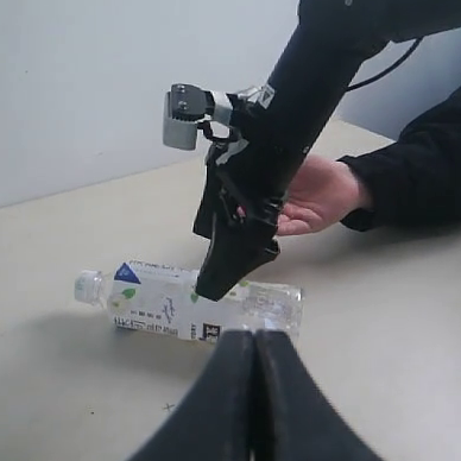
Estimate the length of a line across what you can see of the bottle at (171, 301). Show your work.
Real span ≈ 20.6 cm
Opposite edges: (74, 286), (300, 322)
Span in the image = √((300 - 74)² + (322 - 286)²) = 229 px
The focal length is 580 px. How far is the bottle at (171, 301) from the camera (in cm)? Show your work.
Depth = focal length × real span / span in the image = 580 × 20.6 / 229 = 52.2 cm
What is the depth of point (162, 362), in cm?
50.2
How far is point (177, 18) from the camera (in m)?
0.779
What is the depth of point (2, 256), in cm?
62.8
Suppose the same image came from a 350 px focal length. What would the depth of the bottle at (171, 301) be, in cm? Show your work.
Depth = focal length × real span / span in the image = 350 × 20.6 / 229 = 31.5 cm
